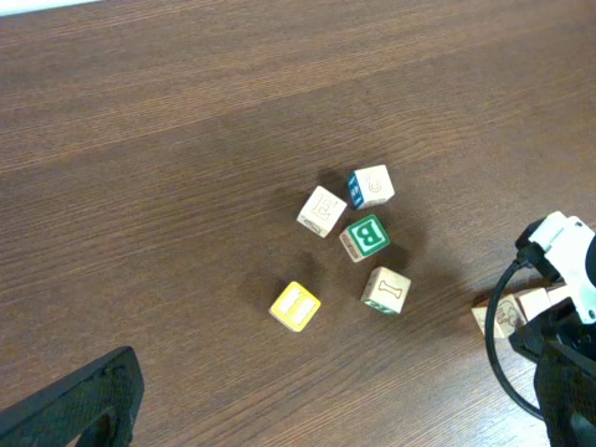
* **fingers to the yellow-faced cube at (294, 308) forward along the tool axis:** 19 centimeters
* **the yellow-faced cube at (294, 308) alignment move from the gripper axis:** left by 4 centimeters, down by 13 centimeters
